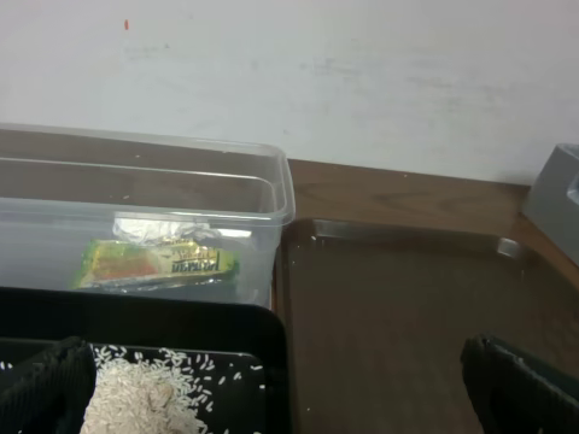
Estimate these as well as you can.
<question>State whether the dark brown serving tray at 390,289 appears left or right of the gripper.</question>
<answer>Right.</answer>
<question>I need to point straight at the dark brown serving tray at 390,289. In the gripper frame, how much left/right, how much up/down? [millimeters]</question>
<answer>Right: 108 mm, down: 153 mm.</answer>
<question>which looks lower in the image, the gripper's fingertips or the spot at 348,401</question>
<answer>The spot at 348,401.</answer>
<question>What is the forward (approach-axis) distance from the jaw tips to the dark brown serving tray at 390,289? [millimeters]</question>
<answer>About 233 mm.</answer>
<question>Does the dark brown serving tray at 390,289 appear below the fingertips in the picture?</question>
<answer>No.</answer>
